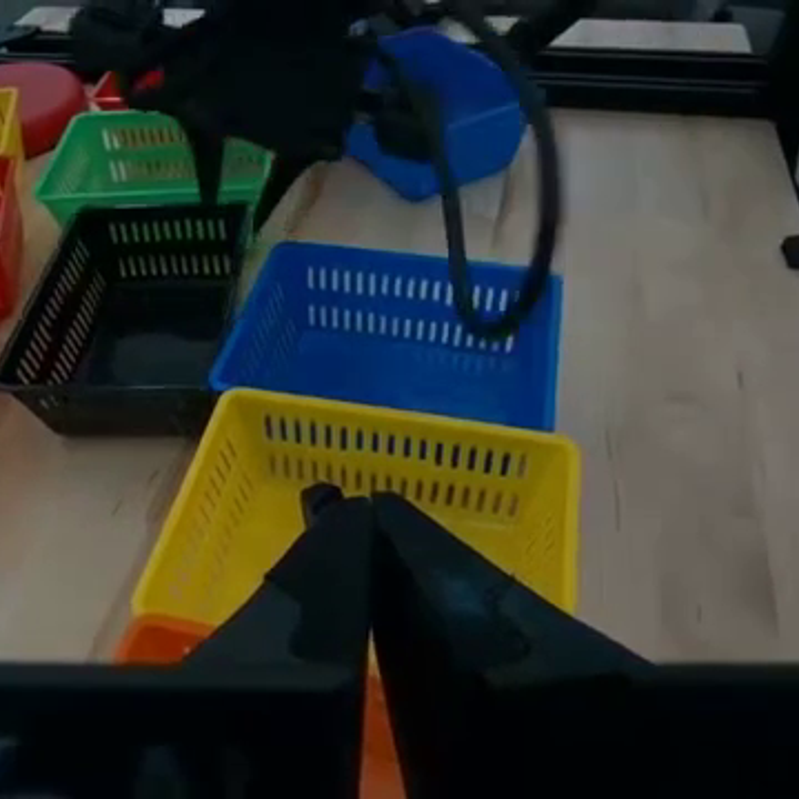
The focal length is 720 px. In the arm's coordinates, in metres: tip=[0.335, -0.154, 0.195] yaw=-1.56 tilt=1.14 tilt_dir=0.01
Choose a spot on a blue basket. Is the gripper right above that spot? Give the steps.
Blue basket: pixel (347, 334)
Going straight down, the gripper lands: below the picture
Error right in the picture: about 0.008 m
Error up in the picture: about 0.272 m
Picture right, in the arm's axes = (cos(yaw), sin(yaw)) = (cos(-1.56), sin(-1.56)) = (0.011, -1.000)
Picture up, in the arm's axes = (-sin(yaw), cos(yaw)) = (1.000, 0.011)
Move = error right * picture right + error up * picture up = 0.008 * (0.011, -1.000) + 0.272 * (1.000, 0.011) = (0.272, -0.005) m
Target = tip + move = (0.335, -0.154) + (0.272, -0.005) = (0.607, -0.159) m
Distance to move = sqrt(0.272^2 + (-0.005)^2) = 0.272 m
Lined up (within 0.02 m)? 0.272 >= 0.02, so no
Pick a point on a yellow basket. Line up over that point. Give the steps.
Yellow basket: pixel (487, 476)
Going straight down, the gripper lands: below the picture
Error right in the picture: about 0.064 m
Error up in the picture: about 0.139 m
Picture right, in the arm's axes = (cos(yaw), sin(yaw)) = (cos(-1.56), sin(-1.56)) = (0.011, -1.000)
Picture up, in the arm's axes = (-sin(yaw), cos(yaw)) = (1.000, 0.011)
Move = error right * picture right + error up * picture up = 0.064 * (0.011, -1.000) + 0.139 * (1.000, 0.011) = (0.140, -0.062) m
Target = tip + move = (0.335, -0.154) + (0.140, -0.062) = (0.475, -0.216) m
Distance to move = sqrt(0.140^2 + (-0.062)^2) = 0.153 m
Lined up already (within 0.02 m)? 0.153 >= 0.02, so no
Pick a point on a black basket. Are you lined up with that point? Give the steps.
Black basket: pixel (120, 329)
Going straight down, the gripper lands: below the picture
Error right in the picture: about -0.136 m
Error up in the picture: about 0.299 m
Picture right, in the arm's axes = (cos(yaw), sin(yaw)) = (cos(-1.56), sin(-1.56)) = (0.011, -1.000)
Picture up, in the arm's axes = (-sin(yaw), cos(yaw)) = (1.000, 0.011)
Move = error right * picture right + error up * picture up = -0.136 * (0.011, -1.000) + 0.299 * (1.000, 0.011) = (0.298, 0.139) m
Target = tip + move = (0.335, -0.154) + (0.298, 0.139) = (0.633, -0.015) m
Distance to move = sqrt(0.298^2 + 0.139^2) = 0.329 m
Lined up (within 0.02 m)? 0.329 >= 0.02, so no
